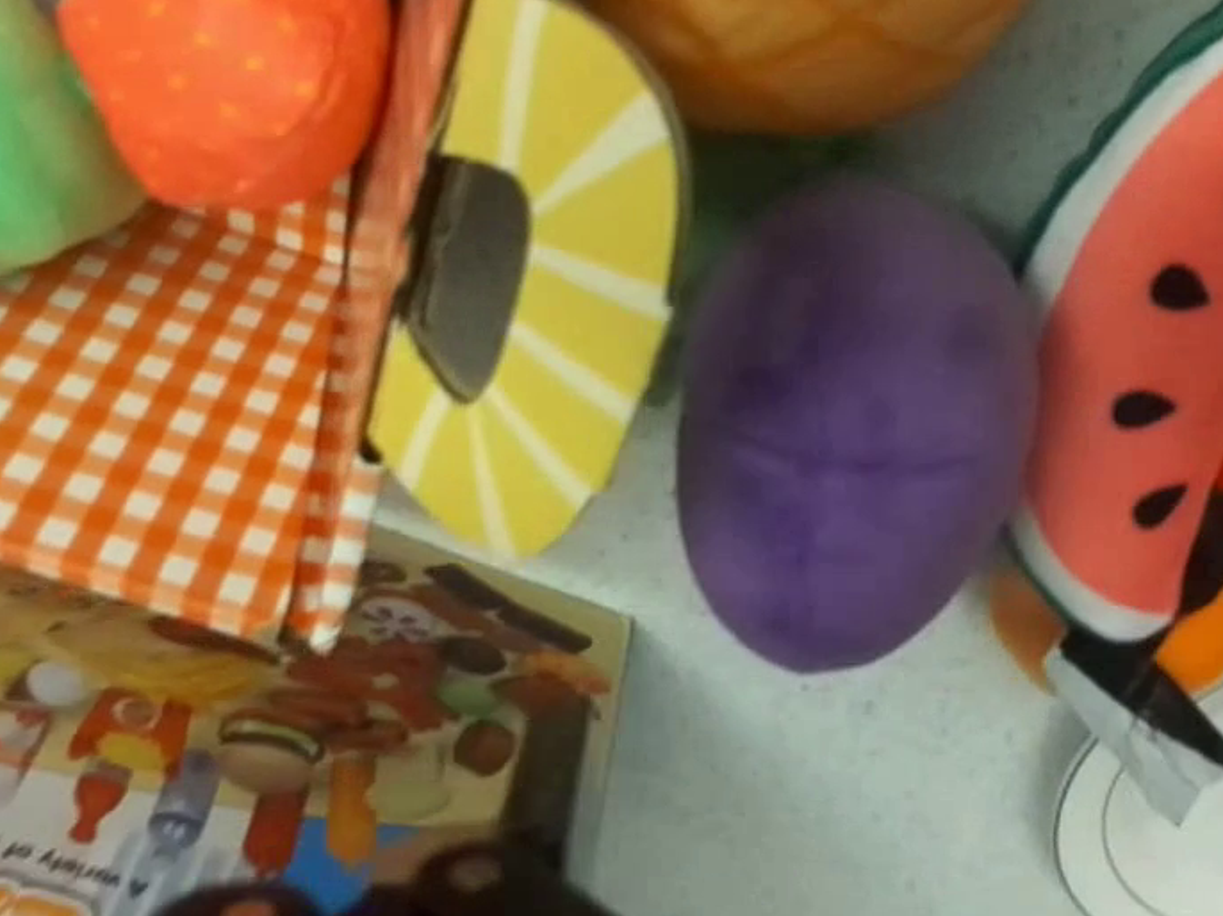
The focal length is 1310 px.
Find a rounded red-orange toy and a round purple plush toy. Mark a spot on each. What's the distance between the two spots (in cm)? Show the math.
Rounded red-orange toy: pixel (227, 27), depth ≈ 20.4 cm
Round purple plush toy: pixel (861, 378), depth ≈ 20.2 cm
Gap across the image ≈ 11.3 cm
Depth gap = 20.4 − 20.2 = 0.2 cm
Total distance = √(gap across the image² + depth gap²) = √(11.3² + 0.2²) = 11.3 cm
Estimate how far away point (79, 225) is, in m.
0.233
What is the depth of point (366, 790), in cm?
28.2
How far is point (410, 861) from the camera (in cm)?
27.4
